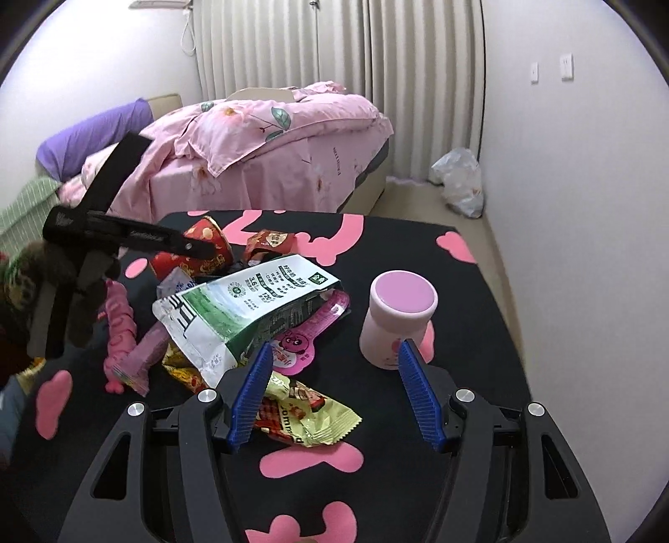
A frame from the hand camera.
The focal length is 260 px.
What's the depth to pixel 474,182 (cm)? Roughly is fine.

Close to 141 cm.

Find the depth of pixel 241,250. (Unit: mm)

Close to 322 mm.

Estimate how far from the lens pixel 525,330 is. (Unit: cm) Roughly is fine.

It's about 72 cm away.

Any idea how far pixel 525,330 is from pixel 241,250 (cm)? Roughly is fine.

Roughly 91 cm.

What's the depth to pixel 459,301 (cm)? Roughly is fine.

That's 26 cm.

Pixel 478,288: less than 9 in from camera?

no

